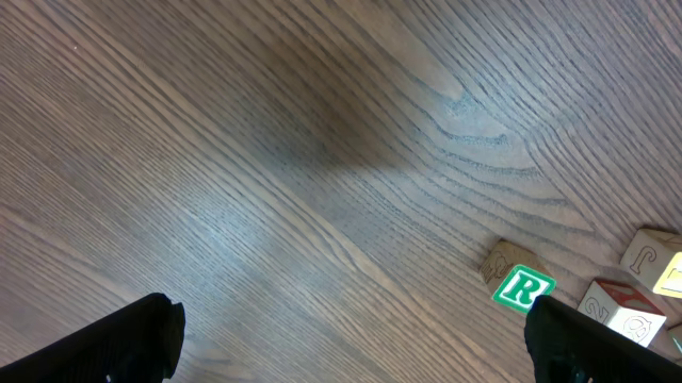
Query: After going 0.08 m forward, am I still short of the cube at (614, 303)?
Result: yes
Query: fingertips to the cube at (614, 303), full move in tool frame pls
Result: 17.7 cm to the right, 9.1 cm down and 9.7 cm forward
